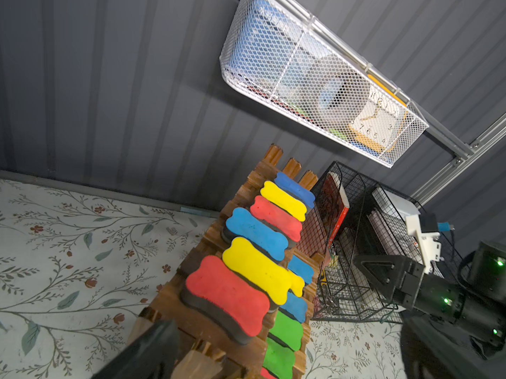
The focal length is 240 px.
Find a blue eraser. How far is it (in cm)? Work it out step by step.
Position in the image: (308, 197)
Edge pixels: (276, 176), (313, 203)
Apparent span = sqrt((313 - 276)^2 + (203 - 176)^2) = 46 px
Real span: about 5.0 cm
Depth = focal length * real span / apparent span = 240 * 5.0 / 46 = 26.1 cm
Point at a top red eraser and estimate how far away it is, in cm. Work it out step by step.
Position in the image: (265, 210)
Edge pixels: (253, 203), (300, 232)
Apparent span = sqrt((300 - 253)^2 + (232 - 203)^2) = 55 px
Real span: about 5.1 cm
Depth = focal length * real span / apparent span = 240 * 5.1 / 55 = 22.3 cm
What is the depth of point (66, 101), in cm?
40.0
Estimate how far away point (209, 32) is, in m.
0.383
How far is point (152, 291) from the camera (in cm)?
43.2
